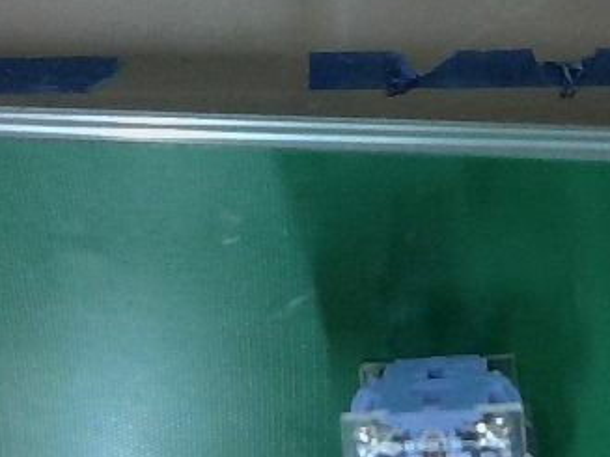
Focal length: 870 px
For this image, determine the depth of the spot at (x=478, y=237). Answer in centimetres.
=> 16.7 centimetres
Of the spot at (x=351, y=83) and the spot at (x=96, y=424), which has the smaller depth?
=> The spot at (x=96, y=424)
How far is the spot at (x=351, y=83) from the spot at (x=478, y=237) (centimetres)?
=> 7.7 centimetres
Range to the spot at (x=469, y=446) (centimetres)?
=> 15.4 centimetres
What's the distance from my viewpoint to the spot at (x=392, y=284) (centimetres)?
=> 17.3 centimetres
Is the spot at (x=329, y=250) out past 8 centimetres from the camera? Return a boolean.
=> True
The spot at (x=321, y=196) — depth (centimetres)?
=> 16.8 centimetres
